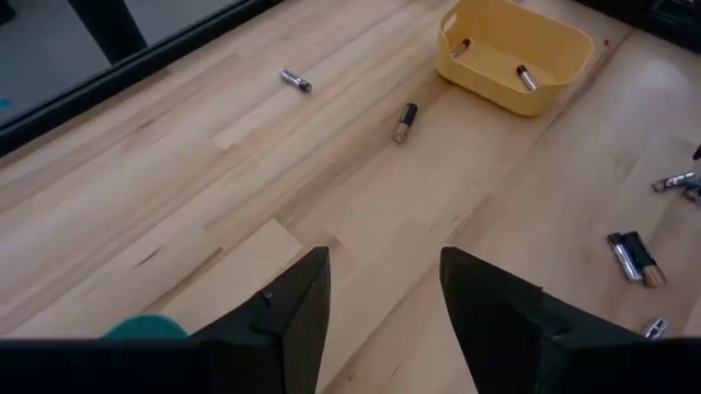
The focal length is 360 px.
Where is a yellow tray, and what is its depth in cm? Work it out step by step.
Position in the image: (517, 37)
Endpoints: (442, 19), (571, 82)
Span in the image = √((571 - 442)² + (82 - 19)²) = 144 px
Real span ≈ 16.2 cm
Depth = focal length · real span / span in the image = 360 · 16.2 / 144 = 40.5 cm
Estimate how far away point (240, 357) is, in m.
0.042
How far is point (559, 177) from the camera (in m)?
0.357
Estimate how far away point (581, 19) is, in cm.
49.2
